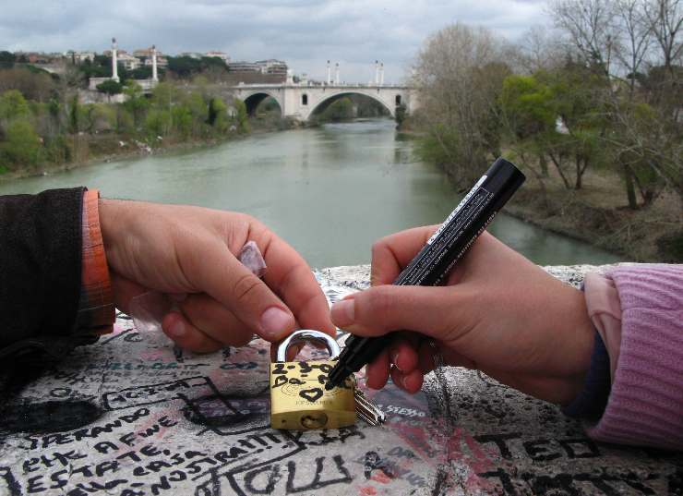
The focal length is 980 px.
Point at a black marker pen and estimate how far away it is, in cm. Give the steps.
Location: (438, 254)
Opposite edges: (331, 385), (512, 165)
Apparent span = sqrt((512 - 331)**2 + (385 - 165)**2) = 285 px
Actual span ~ 13.2 cm
Distance = focal length * actual span / apparent span = 980 * 13.2 / 285 = 45.4 cm
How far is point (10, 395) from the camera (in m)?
0.513
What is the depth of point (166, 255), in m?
0.526
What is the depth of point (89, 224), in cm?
51.4
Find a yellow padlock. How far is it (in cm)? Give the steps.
Location: (309, 389)
Opposite edges: (292, 333), (321, 428)
Apparent span = sqrt((321 - 292)**2 + (428 - 333)**2) = 99 px
Actual span ~ 4.7 cm
Distance = focal length * actual span / apparent span = 980 * 4.7 / 99 = 46.5 cm
